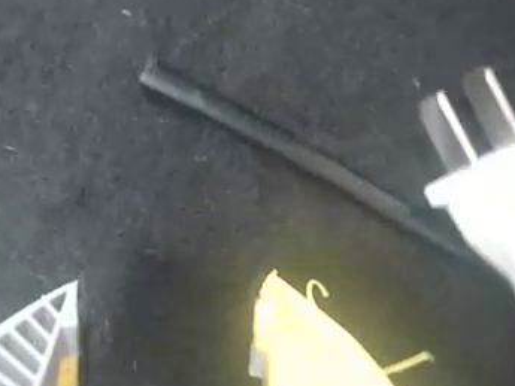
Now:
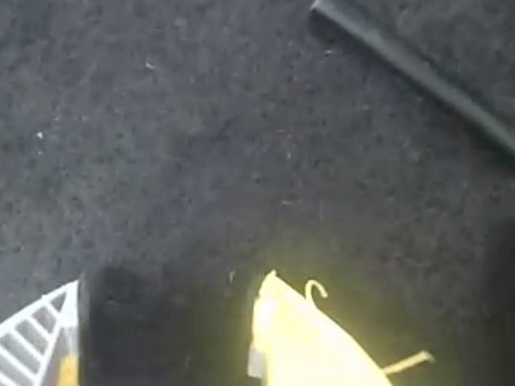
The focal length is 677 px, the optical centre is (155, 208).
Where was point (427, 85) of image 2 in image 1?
[253, 134]
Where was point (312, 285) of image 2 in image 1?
moved
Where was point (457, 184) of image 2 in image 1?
[294, 216]
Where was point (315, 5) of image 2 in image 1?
[142, 79]
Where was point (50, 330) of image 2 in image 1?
on the gripper
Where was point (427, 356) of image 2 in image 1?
moved
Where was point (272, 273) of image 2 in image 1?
moved
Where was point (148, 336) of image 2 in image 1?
hidden
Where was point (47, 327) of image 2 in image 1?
on the gripper
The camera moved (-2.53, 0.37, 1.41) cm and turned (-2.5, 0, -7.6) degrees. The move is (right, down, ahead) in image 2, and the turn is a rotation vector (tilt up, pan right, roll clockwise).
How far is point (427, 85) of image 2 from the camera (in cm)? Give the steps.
Match in image 1: (253, 134)
Lens distortion: small
With the camera's turn undone = (253, 134) rotated by (2.5, 0, 7.6) degrees = (264, 118)
Shift in x = 264 - 427 = -163 px
Pixels from centre = 264 - 155 = 109 px
Depth = (focal length * move right - pixels from centre * move ahead) / shift = (677 * (-2.53) - 109 * 1.41) / (-163) = (-1712.81 - 153.69) / (-163) = -1866.5 / (-163) = 11.5 cm
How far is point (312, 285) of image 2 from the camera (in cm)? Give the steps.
Match in image 1: it moved, so can't triangulate
Depth by eye ~ 12.2 cm
